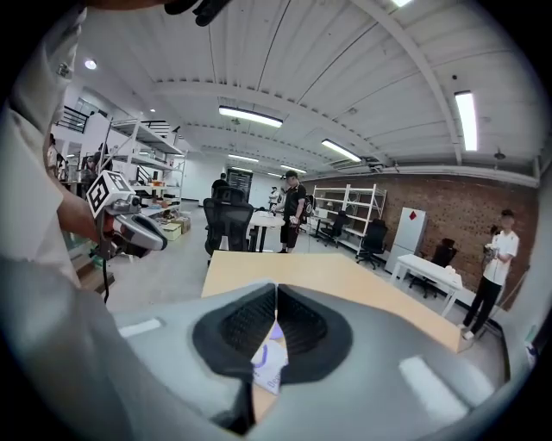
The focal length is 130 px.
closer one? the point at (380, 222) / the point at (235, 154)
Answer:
point at (380, 222)
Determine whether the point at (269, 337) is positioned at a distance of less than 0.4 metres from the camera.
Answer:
Yes.
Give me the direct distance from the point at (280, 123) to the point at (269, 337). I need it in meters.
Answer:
2.92
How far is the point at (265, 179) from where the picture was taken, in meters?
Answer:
5.14
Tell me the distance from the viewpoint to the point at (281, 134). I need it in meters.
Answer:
3.40
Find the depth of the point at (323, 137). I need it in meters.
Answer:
3.06
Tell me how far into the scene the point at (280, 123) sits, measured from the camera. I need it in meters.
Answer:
2.20
